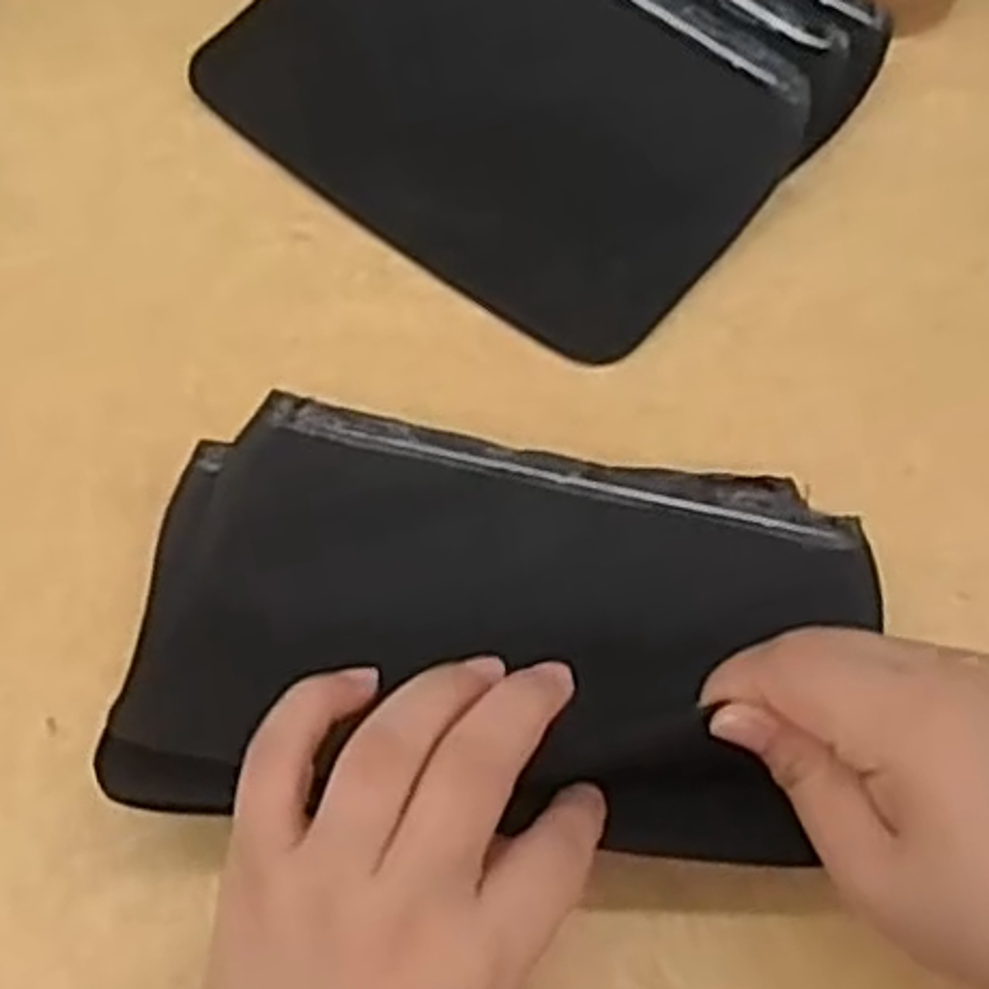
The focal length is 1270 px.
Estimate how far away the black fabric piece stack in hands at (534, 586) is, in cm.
39.7
